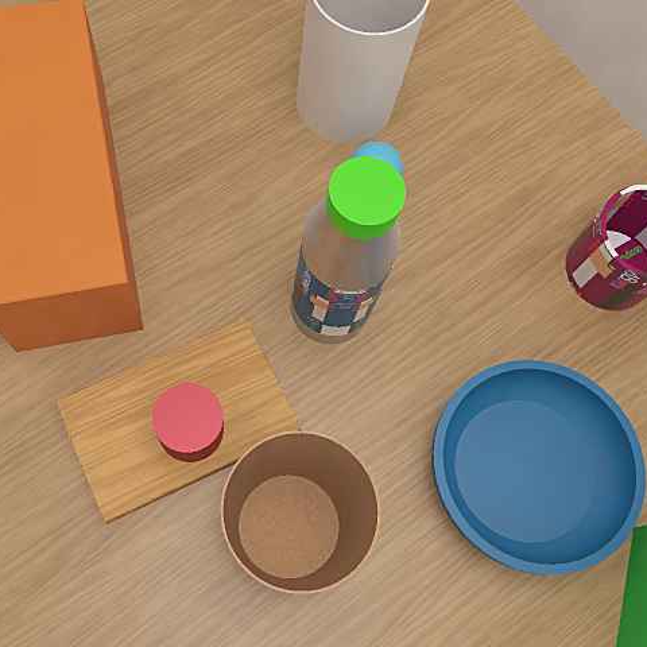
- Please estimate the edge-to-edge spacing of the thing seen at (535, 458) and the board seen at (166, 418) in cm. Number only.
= 6.5
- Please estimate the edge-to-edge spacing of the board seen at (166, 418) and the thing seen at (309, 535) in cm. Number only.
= 1.3
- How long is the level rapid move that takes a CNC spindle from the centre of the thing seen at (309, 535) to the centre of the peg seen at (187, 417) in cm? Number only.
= 6.7
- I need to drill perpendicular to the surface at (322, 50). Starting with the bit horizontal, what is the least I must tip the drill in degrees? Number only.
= 0
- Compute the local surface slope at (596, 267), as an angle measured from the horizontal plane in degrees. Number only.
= 88
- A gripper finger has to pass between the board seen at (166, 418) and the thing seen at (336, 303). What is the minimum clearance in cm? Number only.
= 2.4
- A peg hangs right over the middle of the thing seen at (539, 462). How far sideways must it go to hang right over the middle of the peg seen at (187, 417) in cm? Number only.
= 17.1
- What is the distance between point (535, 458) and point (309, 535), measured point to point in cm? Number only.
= 12.3
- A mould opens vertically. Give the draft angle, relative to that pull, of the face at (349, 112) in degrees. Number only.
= 1
